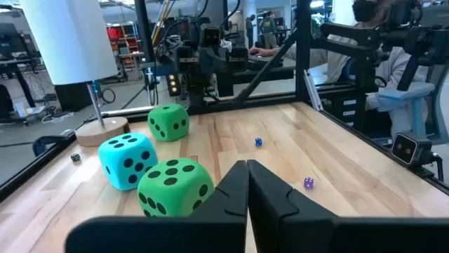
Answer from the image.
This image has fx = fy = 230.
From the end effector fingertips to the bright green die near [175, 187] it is 18.7 cm.
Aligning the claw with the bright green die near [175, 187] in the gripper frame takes 7.2 cm to the left and 10.5 cm down.
